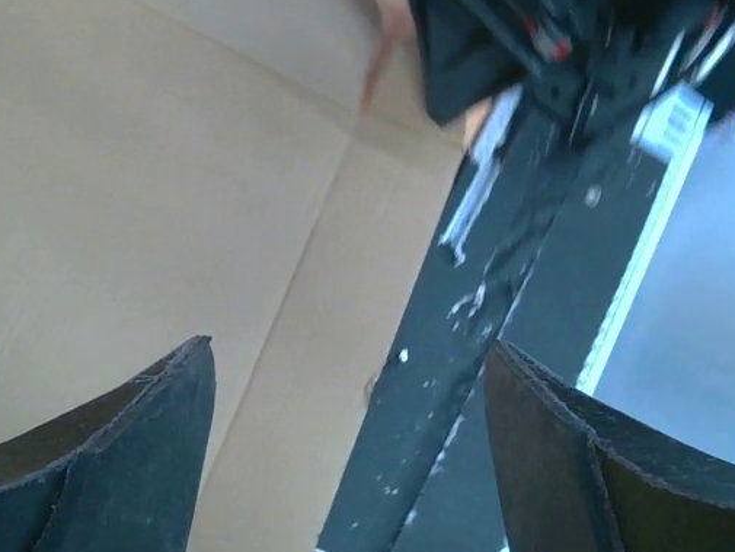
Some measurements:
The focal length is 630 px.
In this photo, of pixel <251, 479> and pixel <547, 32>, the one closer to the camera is pixel <547, 32>.
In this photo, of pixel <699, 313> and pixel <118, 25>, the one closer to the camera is pixel <118, 25>.
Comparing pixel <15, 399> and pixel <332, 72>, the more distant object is pixel <332, 72>.
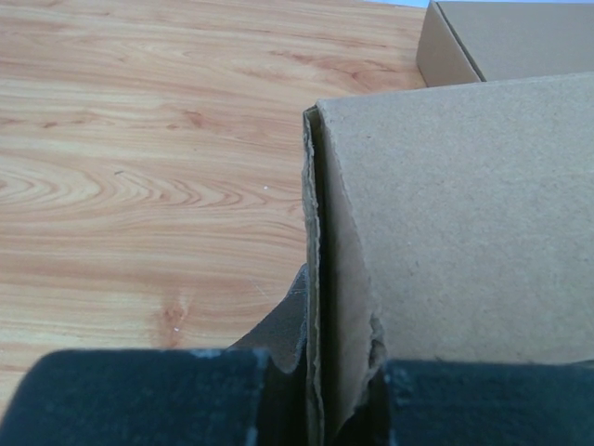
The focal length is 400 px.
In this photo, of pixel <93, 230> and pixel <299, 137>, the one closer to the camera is pixel <93, 230>.
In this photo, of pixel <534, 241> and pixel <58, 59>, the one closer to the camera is pixel <534, 241>.
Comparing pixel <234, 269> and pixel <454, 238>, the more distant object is pixel <234, 269>.
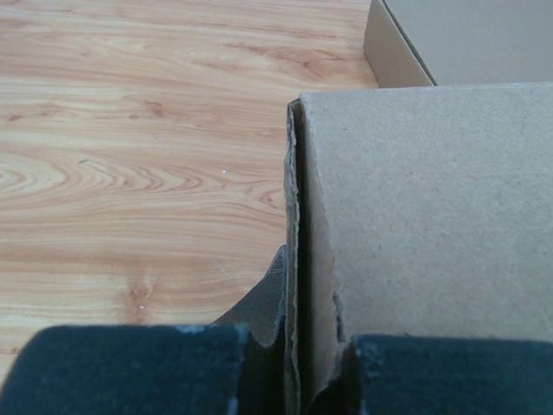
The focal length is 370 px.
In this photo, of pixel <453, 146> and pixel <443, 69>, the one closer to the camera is pixel <453, 146>.
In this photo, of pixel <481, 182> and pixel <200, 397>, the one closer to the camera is pixel <200, 397>.
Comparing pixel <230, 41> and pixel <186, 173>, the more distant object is pixel <230, 41>.
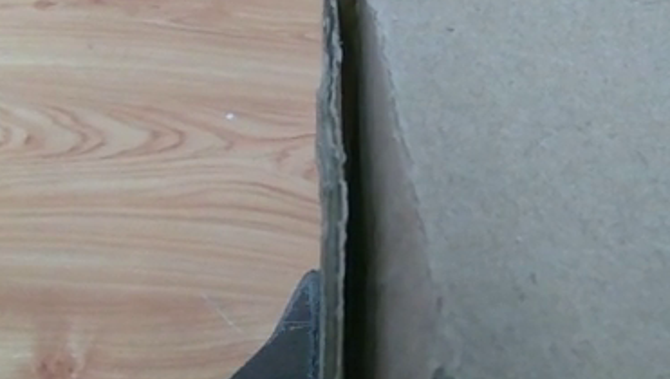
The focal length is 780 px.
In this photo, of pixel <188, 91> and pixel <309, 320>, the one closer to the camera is pixel <309, 320>.
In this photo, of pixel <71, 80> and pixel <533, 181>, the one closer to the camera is pixel <533, 181>.
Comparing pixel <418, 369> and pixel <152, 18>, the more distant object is pixel <152, 18>.
